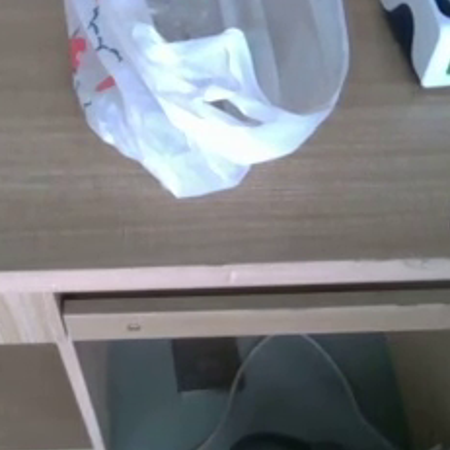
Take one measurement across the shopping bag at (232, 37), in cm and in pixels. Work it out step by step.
Actual size ≈ 20.7 cm
Edge pixels: (69, 37), (345, 37)
Apparent size = 345 - 69 = 276 px
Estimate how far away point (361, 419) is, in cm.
104.6
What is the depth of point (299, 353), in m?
1.110
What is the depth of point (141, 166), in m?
0.453
